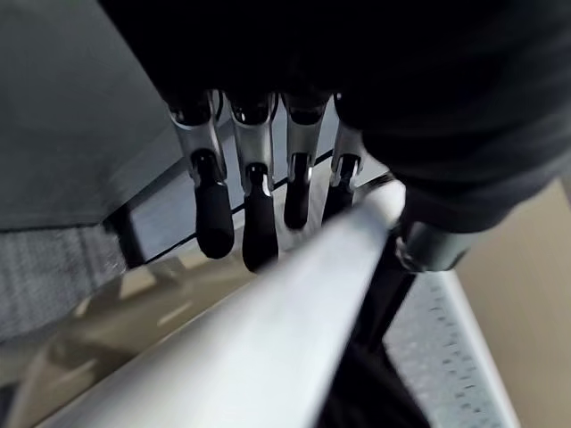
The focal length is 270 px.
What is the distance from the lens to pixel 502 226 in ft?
1.12

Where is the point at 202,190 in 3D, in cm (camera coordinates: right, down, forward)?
(-4.4, -1.6, 12.9)

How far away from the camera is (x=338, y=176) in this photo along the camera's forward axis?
0.12 meters

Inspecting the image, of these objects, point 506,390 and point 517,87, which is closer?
point 517,87

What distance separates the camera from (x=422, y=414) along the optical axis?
9.0cm

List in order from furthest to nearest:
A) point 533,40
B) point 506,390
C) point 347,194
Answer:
point 506,390
point 347,194
point 533,40

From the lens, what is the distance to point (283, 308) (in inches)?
2.29

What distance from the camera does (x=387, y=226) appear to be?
8.9 cm

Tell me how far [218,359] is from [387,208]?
0.07 metres

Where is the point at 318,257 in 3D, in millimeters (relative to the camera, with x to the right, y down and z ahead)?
(7, 9, 72)

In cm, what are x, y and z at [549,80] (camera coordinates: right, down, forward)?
(3.5, -1.9, 3.6)

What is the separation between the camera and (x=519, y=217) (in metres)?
0.34

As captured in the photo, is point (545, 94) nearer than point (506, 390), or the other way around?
point (545, 94)

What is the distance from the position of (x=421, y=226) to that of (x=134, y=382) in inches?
2.80

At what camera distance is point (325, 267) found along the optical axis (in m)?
0.07

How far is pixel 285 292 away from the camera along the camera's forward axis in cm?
6.1

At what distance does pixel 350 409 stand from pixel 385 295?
1.45 inches

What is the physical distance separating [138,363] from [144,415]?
0.46 inches

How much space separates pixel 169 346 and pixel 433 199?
0.06 m

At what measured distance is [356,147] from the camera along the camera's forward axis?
0.12 meters

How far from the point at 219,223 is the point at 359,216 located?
70 millimetres

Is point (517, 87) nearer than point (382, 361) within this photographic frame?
Yes

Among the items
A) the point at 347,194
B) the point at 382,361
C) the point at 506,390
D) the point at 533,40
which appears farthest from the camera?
the point at 506,390
